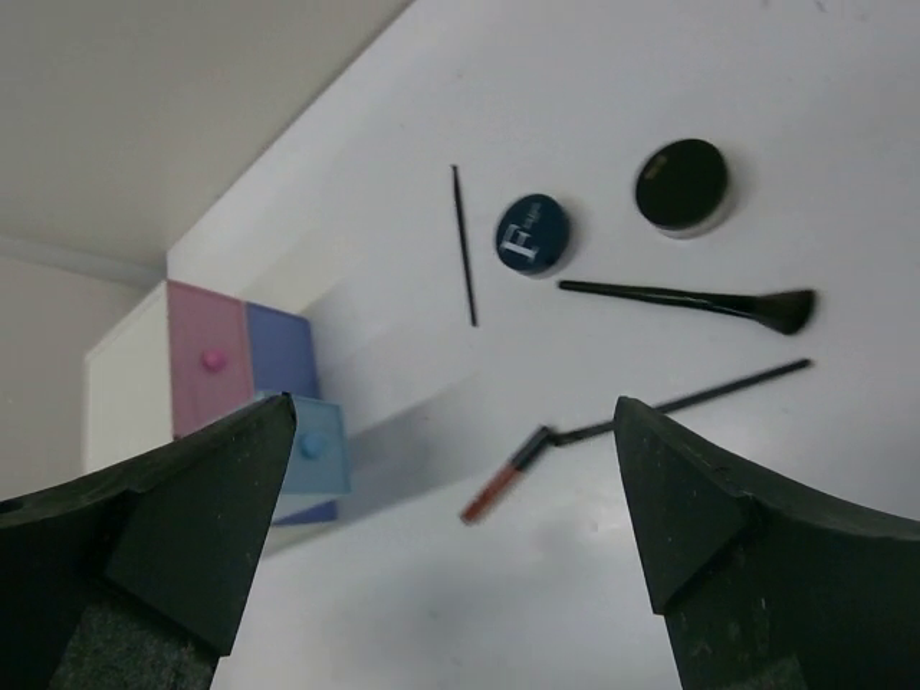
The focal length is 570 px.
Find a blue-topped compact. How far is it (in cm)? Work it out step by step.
Position in the image: (534, 233)
Edges: (504, 264), (561, 207)
Span in pixels = √((561 - 504)² + (264 - 207)²) = 81 px
Real span ≈ 6.2 cm
Distance from the camera = focal length · real span / span in pixels = 570 · 6.2 / 81 = 43.6 cm
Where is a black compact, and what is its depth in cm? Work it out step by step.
Position in the image: (682, 186)
Edges: (684, 140), (684, 237)
Span in pixels = 237 - 140 = 97 px
Real span ≈ 6.5 cm
Distance from the camera = focal length · real span / span in pixels = 570 · 6.5 / 97 = 38.2 cm
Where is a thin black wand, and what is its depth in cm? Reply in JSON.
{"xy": [733, 385], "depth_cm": 35.3}
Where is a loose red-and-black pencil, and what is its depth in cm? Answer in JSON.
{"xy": [503, 482], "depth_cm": 43.5}
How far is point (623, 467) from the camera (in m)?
0.14
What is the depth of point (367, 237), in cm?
60.3
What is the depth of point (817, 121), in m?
0.35
